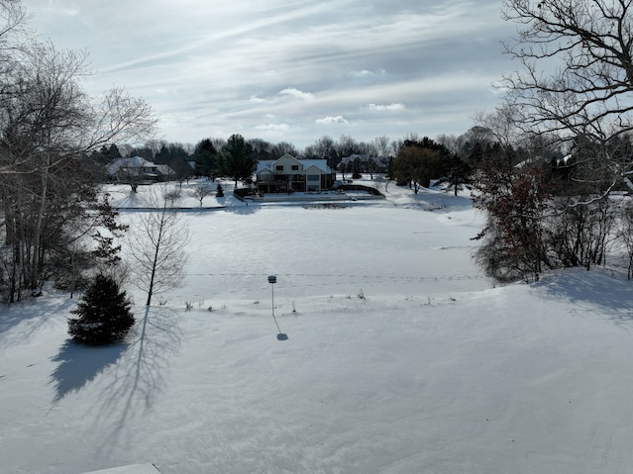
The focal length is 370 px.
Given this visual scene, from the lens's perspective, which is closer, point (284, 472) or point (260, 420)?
point (284, 472)

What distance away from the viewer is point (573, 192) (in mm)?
14942

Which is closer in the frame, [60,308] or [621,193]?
[60,308]

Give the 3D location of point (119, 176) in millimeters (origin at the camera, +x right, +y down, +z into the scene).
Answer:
(-7247, -2225, 13655)

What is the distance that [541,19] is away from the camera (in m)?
8.61

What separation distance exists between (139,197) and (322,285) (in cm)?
4581

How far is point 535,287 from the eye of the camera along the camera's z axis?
11.9 m

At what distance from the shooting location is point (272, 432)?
5.44 meters

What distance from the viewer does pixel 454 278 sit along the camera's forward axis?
1718 cm

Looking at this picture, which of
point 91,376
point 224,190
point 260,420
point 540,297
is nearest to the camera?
point 260,420

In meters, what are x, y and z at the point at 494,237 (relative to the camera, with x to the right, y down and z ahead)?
(8.05, 0.04, 16.78)

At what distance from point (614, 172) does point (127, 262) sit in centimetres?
1873

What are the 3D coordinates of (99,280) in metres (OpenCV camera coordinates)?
(-5.20, 1.04, 8.90)

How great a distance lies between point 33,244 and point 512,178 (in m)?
21.5

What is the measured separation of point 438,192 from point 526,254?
1833 inches

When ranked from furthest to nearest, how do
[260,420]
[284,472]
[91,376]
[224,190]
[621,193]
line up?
[224,190]
[621,193]
[91,376]
[260,420]
[284,472]

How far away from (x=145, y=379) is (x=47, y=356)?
272 cm

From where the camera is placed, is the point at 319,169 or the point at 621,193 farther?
the point at 319,169

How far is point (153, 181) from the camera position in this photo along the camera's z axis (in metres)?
75.8

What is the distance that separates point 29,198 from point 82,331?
20.5ft

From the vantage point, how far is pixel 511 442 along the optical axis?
17.1ft

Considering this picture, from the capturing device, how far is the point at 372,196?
193 feet

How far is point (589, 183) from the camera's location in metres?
12.8
